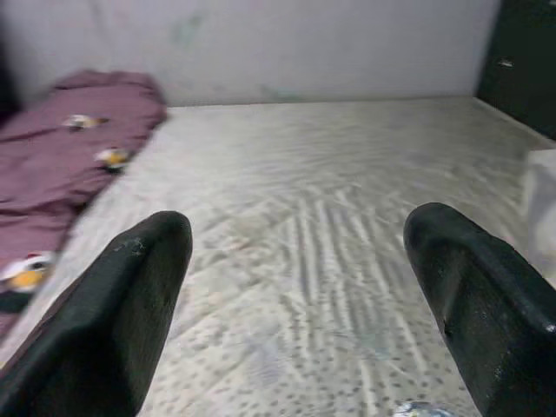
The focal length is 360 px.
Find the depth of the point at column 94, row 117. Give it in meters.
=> 1.153
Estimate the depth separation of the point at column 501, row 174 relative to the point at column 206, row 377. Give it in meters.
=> 0.416
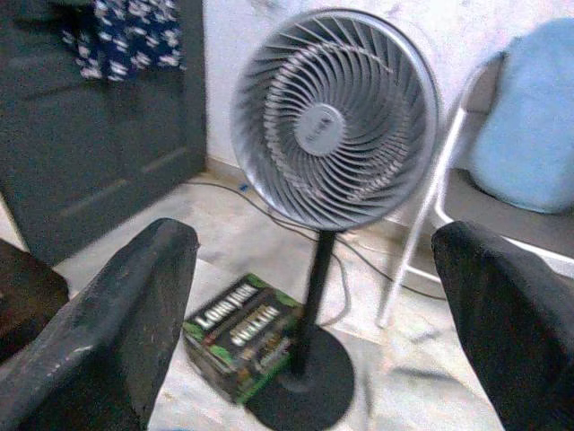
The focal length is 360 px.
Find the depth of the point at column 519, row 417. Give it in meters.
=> 0.068
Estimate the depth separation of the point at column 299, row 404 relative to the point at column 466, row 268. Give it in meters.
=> 0.727
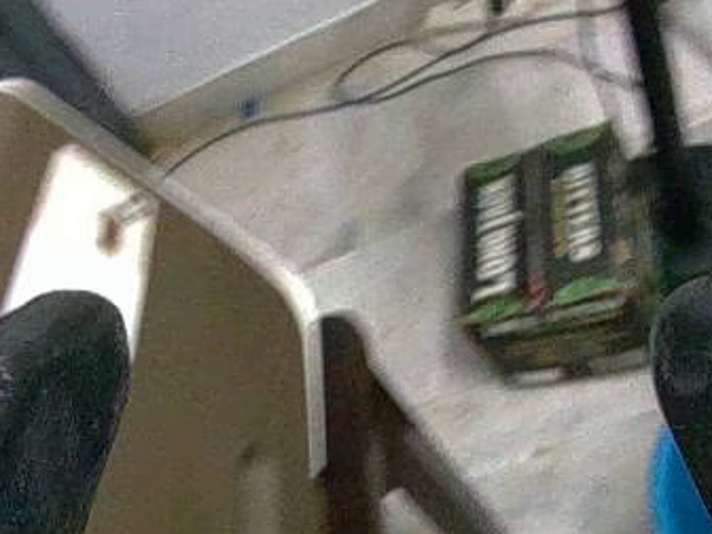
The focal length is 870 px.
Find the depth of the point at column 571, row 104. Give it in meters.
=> 1.212
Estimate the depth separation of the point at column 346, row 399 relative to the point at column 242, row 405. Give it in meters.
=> 0.160
